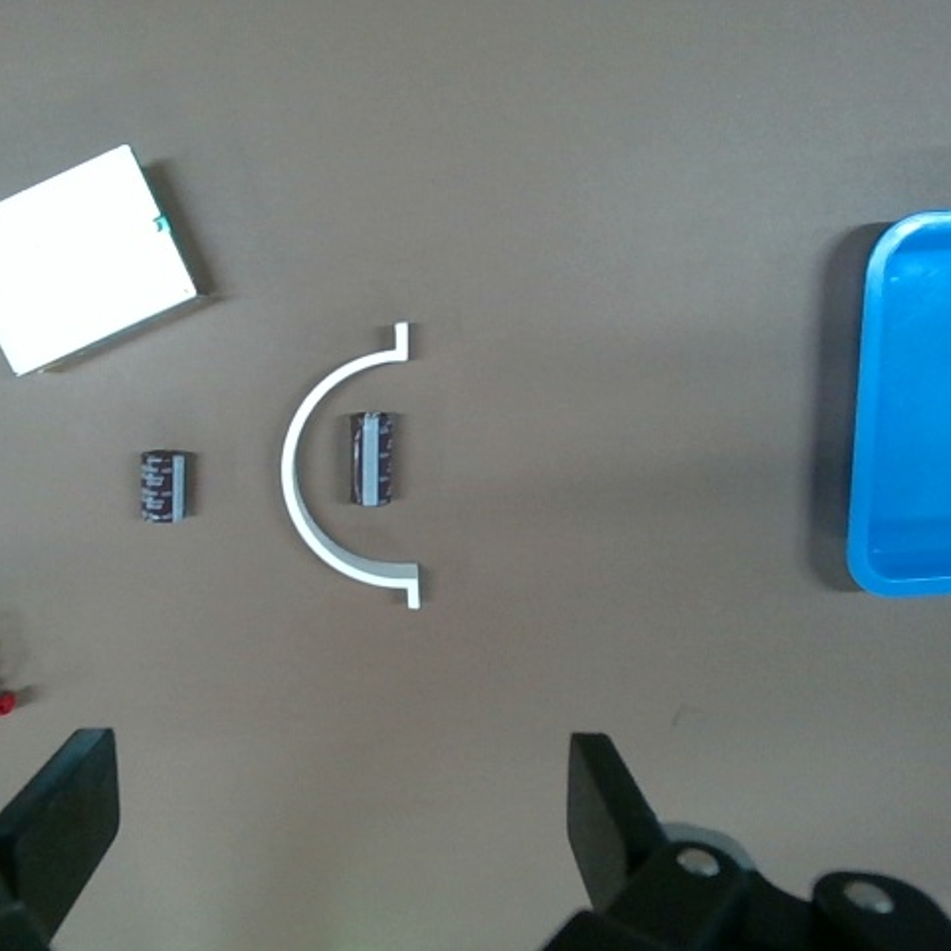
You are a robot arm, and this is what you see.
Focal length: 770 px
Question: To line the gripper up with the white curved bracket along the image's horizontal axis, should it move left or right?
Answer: right

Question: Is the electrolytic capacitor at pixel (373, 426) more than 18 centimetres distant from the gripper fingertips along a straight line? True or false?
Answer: true

